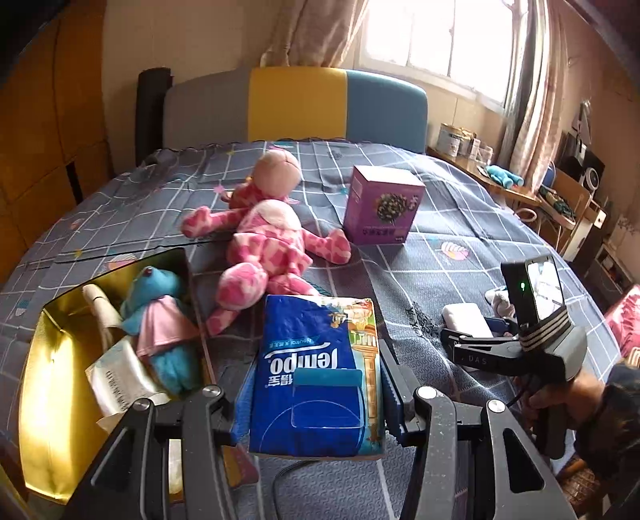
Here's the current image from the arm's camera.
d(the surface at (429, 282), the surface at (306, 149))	58.7 centimeters.
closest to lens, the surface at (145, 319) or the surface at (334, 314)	The surface at (334, 314).
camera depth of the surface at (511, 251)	45.0 centimeters.
